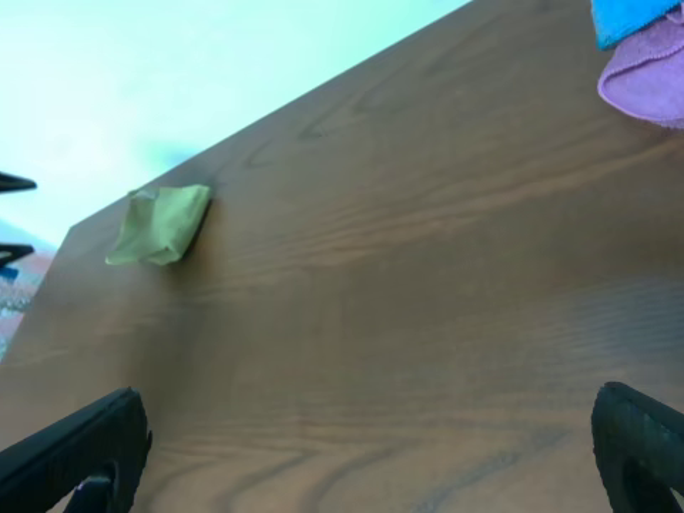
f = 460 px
The distance of pixel (543,183) from the cloth @ (161,224) is about 51.3 cm.
The cloth @ (161,224) lies at roughly 66.6 cm from the camera.
The camera is separated from pixel (505,389) by 30.9 cm.
In the comparison between pixel (576,195) and pixel (572,64), the closer to the camera is pixel (576,195).
The depth of pixel (76,304) is 82.5 cm.
